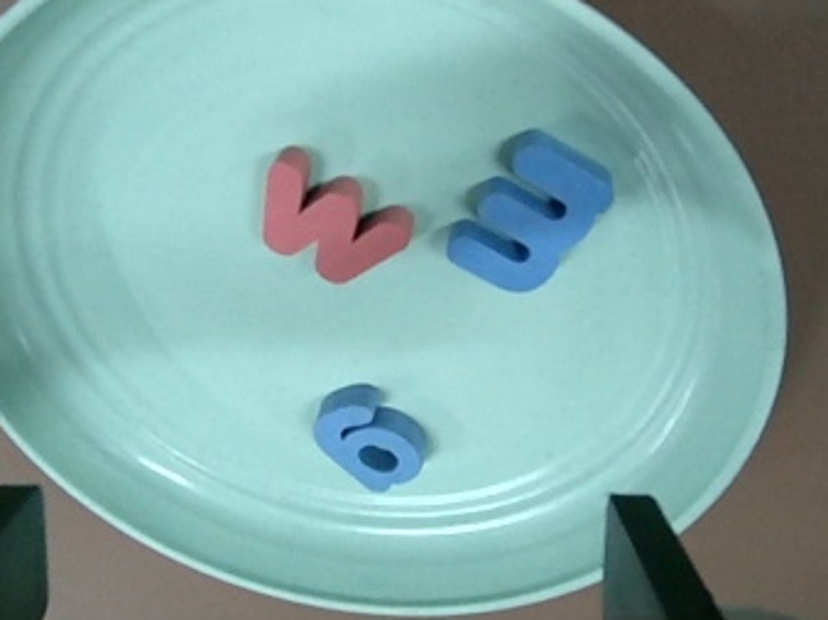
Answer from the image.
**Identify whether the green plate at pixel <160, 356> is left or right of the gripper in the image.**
left

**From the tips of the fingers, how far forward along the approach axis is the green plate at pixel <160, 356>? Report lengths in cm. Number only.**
10.0

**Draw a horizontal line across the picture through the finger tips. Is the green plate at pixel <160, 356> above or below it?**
above

